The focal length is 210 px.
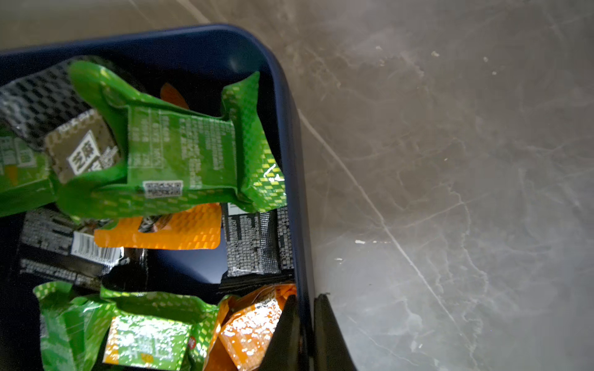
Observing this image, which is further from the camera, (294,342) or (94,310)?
(94,310)

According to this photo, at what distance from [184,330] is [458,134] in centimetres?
19.5

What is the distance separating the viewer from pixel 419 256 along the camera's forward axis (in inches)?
5.37

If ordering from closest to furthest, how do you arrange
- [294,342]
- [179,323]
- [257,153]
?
[294,342] → [257,153] → [179,323]

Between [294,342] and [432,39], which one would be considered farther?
[432,39]

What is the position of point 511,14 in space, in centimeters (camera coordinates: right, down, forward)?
(12.3, -9.3, 12.1)

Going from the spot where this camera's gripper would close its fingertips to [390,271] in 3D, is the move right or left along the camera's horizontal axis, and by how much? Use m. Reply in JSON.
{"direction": "right", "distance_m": 0.059}

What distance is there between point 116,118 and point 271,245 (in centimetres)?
8.8

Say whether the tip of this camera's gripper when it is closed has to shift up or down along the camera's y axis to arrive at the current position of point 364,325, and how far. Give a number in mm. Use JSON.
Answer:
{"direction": "down", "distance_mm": 38}

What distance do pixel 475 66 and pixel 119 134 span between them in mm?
188

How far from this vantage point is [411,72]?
12.6 centimetres

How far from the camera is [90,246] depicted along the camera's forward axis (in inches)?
4.88

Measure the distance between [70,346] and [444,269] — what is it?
22.3cm

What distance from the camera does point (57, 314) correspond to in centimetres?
11.3

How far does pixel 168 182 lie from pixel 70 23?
0.14 meters

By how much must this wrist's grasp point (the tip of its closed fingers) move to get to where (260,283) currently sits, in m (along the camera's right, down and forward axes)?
(-0.024, 0.003, 0.028)

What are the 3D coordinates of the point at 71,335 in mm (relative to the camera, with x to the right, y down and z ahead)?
(-125, 76, 113)

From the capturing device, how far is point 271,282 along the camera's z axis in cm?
12.2

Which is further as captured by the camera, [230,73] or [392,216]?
[392,216]

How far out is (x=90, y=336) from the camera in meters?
0.12

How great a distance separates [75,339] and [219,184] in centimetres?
11.9

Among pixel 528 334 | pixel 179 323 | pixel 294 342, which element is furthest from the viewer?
pixel 528 334

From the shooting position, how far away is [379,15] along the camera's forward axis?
0.406 feet

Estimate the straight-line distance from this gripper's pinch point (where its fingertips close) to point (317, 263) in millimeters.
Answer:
46

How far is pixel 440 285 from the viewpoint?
0.14 meters

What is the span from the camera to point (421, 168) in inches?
5.16

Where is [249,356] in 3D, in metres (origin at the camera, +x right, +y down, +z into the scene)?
(-0.028, 0.087, 0.114)
